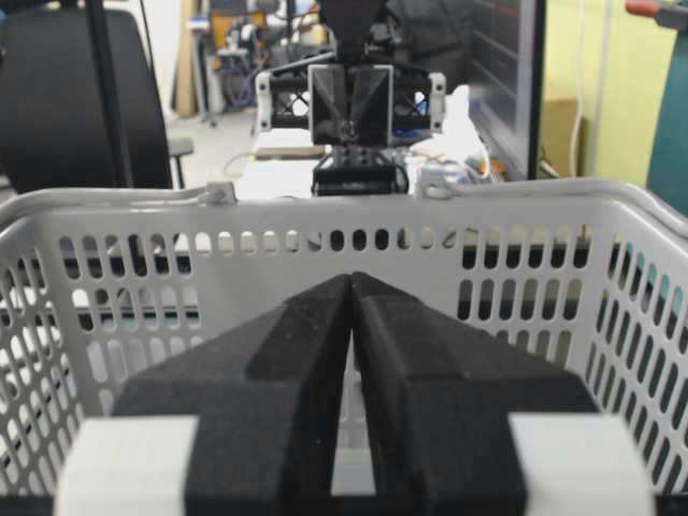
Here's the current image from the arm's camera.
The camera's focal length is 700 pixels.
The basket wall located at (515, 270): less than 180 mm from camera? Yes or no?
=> no
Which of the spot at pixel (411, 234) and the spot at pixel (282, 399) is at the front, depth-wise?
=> the spot at pixel (282, 399)
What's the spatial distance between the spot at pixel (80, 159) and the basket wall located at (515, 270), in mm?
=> 1229 mm
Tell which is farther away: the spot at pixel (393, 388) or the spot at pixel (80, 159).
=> the spot at pixel (80, 159)
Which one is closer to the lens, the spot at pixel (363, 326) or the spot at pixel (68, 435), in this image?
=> the spot at pixel (363, 326)
